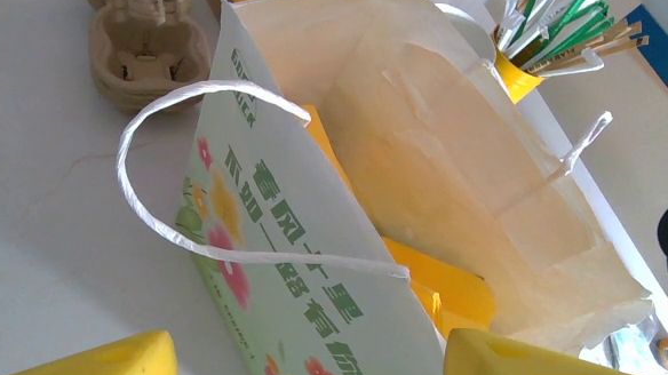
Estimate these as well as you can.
Q1. how far to the white paper bag at (279, 289) from the fingertips
Answer in inches. Digits only.
A1. 6.4

